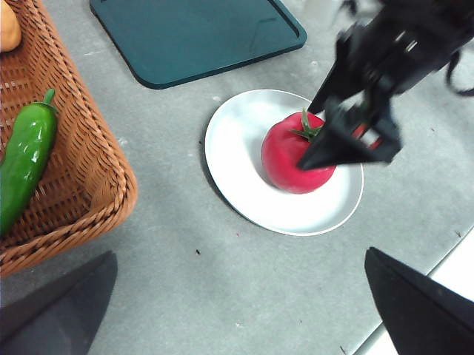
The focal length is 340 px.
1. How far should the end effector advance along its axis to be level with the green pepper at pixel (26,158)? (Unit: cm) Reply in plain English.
The along-axis distance from the fingertips to the green pepper at pixel (26,158) works out to 15.5 centimeters.
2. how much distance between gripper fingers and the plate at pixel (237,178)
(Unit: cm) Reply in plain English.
The gap between the jaw tips and the plate at pixel (237,178) is about 23.8 centimeters.
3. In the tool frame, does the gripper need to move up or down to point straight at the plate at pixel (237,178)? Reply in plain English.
In gripper coordinates, the vertical direction toward the plate at pixel (237,178) is down.
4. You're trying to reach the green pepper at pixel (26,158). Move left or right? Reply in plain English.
Relative to the end effector, the green pepper at pixel (26,158) falls on the left.
